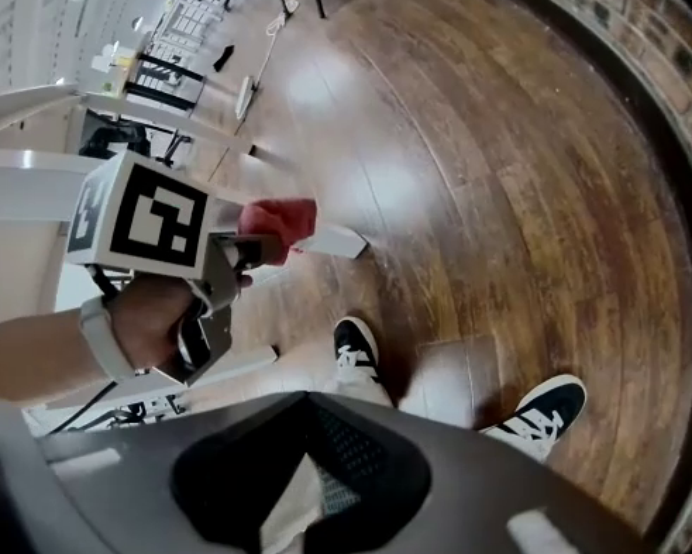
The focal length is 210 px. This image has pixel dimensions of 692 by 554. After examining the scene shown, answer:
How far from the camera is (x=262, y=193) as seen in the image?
0.773 m

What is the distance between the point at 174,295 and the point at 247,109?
1245 millimetres

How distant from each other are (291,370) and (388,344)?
0.370 metres

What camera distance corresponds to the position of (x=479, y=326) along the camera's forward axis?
39.9 cm

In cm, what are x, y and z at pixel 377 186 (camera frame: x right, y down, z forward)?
(8.2, -22.7, 52.6)

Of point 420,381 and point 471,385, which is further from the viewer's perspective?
point 420,381

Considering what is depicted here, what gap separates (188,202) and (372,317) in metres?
0.474

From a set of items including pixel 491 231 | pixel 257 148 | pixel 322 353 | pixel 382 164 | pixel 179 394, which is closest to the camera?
pixel 491 231

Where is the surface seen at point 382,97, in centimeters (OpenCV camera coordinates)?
(11.9, -49.8, 50.8)

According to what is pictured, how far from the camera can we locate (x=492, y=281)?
0.391 meters

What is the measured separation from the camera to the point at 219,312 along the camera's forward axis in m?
0.148

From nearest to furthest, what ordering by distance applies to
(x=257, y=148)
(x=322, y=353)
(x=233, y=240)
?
(x=233, y=240), (x=322, y=353), (x=257, y=148)

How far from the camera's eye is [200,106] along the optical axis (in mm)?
1368

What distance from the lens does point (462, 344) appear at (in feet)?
1.356

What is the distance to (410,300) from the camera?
477mm

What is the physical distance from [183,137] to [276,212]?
2.112 m

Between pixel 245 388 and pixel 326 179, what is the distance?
0.919 meters

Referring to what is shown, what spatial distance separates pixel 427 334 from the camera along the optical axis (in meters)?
0.454

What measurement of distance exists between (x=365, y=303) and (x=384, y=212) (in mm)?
229

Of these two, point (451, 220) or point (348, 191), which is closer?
point (451, 220)

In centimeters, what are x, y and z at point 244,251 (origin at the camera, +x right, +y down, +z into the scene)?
(-8.8, -2.3, 17.2)

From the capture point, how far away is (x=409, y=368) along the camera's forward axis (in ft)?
1.540

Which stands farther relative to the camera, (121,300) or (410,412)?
(410,412)
